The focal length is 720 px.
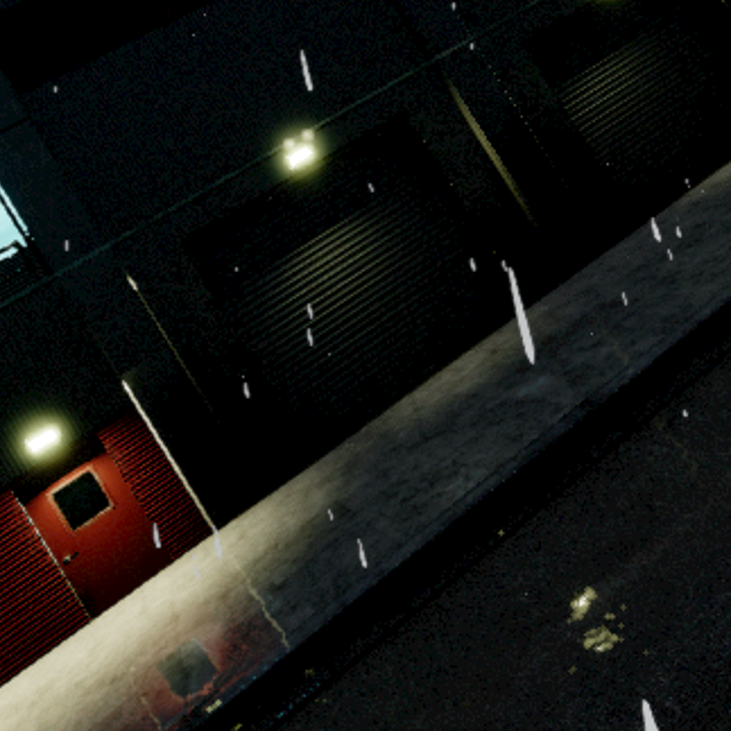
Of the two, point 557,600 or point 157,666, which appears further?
point 157,666

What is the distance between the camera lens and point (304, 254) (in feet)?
43.0

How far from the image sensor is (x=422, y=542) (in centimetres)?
760

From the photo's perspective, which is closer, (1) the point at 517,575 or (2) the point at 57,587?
(1) the point at 517,575

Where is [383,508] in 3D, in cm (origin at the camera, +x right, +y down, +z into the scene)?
(16, 160, 904)

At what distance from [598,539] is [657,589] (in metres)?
0.94

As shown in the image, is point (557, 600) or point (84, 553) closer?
point (557, 600)

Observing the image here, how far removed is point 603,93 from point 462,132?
11.9 ft

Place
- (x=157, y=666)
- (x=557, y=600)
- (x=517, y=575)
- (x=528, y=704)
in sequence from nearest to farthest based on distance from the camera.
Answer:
(x=528, y=704) → (x=557, y=600) → (x=517, y=575) → (x=157, y=666)

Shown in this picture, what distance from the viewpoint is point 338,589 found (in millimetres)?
7777

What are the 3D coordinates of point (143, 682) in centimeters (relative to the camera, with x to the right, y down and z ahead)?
(-248, 338, 847)

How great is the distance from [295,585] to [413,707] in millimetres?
2759

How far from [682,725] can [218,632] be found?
531 cm

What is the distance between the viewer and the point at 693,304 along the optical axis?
9231 mm

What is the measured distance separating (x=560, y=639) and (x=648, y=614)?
2.14 ft

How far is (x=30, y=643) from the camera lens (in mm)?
11541

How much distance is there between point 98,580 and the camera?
11925 mm

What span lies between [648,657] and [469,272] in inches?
382

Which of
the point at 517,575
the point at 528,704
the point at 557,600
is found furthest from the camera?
the point at 517,575

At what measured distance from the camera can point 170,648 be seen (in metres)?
8.89

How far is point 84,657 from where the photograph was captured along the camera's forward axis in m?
10.3

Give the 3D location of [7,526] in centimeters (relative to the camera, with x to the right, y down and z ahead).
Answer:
(-559, 242, 1139)

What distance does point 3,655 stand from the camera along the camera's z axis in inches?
450
